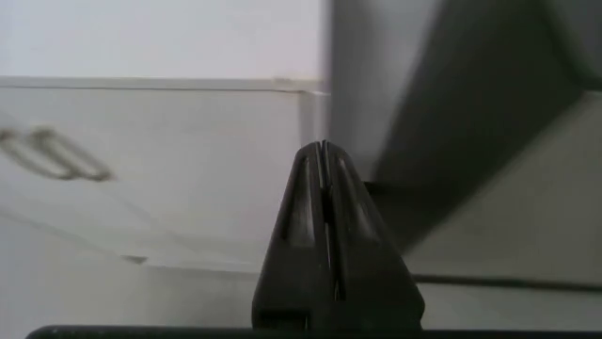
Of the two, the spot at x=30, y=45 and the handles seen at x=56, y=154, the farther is the handles seen at x=56, y=154.
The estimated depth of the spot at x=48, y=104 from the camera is 282 millimetres.
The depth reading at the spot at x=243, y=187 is 411 millimetres.
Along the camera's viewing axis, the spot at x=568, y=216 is 451 millimetres out.
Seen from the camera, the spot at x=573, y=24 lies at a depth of 272 millimetres.
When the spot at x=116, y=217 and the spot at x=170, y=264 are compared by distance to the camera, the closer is the spot at x=116, y=217.
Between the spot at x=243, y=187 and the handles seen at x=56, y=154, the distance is 221 millimetres.
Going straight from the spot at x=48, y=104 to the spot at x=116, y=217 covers 344 millimetres.
